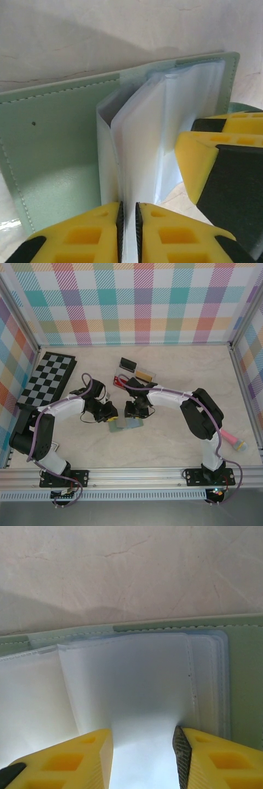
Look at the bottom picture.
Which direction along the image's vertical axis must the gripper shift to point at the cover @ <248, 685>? up
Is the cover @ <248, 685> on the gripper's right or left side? right
